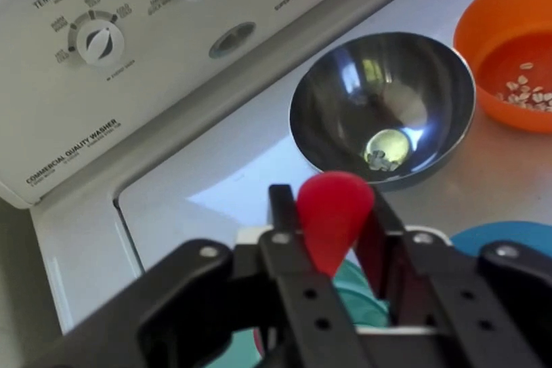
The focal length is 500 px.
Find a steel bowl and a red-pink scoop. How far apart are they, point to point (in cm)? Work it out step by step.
Steel bowl: pixel (385, 96), depth: about 36.5 cm
Red-pink scoop: pixel (336, 196), depth: about 15.6 cm
Offset in the image plane: about 10.0 cm
Depth offset = 36.5 - 15.6 = 20.9 cm
Total distance = sqrt(offset in the image plane^2 + depth offset^2) = sqrt(10.0^2 + 20.9^2) = 23.2 cm
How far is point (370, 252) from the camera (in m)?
0.149
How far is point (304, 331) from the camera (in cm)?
8.6
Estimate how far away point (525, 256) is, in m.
0.117
